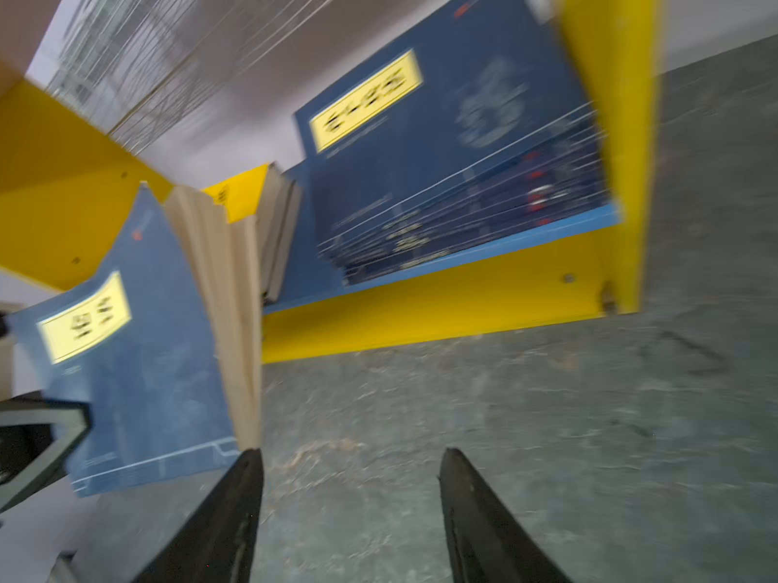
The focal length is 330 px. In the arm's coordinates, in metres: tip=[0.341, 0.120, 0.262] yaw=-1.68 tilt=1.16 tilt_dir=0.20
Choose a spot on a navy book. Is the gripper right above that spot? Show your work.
Navy book: pixel (469, 92)
Going straight down, the gripper lands at: (524, 505)
Error right in the image ≈ 0.060 m, ignoring height (the point only appears left of the landing spot because of the viewpoint)
Error up in the image ≈ 0.197 m
Image right, in the arm's axes = (cos(yaw), sin(yaw)) = (cos(-1.68), sin(-1.68)) = (-0.109, -0.994)
Image up, in the arm's axes = (-sin(yaw), cos(yaw)) = (0.994, -0.109)
Move = error right × image right + error up × image up = 0.060 × (-0.109, -0.994) + 0.197 × (0.994, -0.109) = (0.189, -0.081) m
Target = tip + move = (0.341, 0.120) + (0.189, -0.081) = (0.530, 0.039) m
Distance to move = √(0.189² + (-0.081)²) = 0.206 m
Lined up (within 0.02 m)? 0.206 ≥ 0.02, so no
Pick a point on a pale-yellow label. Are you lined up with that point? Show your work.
Pale-yellow label: pixel (398, 77)
Going straight down, the gripper lands at: (524, 505)
Error right in the image ≈ 0.022 m, ignoring height (the point only appears left of the landing spot because of the viewpoint)
Error up in the image ≈ 0.233 m
Image right, in the arm's axes = (cos(yaw), sin(yaw)) = (cos(-1.68), sin(-1.68)) = (-0.109, -0.994)
Image up, in the arm's axes = (-sin(yaw), cos(yaw)) = (0.994, -0.109)
Move = error right × image right + error up × image up = 0.022 × (-0.109, -0.994) + 0.233 × (0.994, -0.109) = (0.229, -0.047) m
Target = tip + move = (0.341, 0.120) + (0.229, -0.047) = (0.570, 0.073) m
Distance to move = √(0.229² + (-0.047)²) = 0.234 m
Lined up (within 0.02 m)? 0.234 ≥ 0.02, so no
